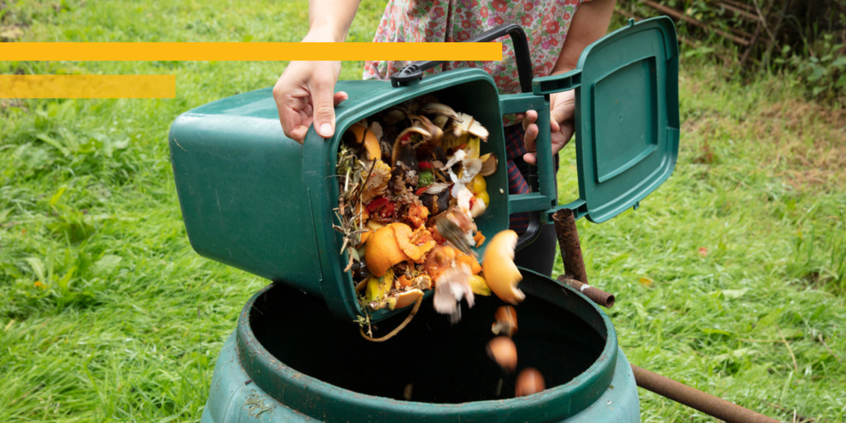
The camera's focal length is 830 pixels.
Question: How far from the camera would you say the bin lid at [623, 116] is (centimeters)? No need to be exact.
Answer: 126 cm

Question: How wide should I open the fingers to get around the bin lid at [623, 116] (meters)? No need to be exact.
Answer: 0.30 m

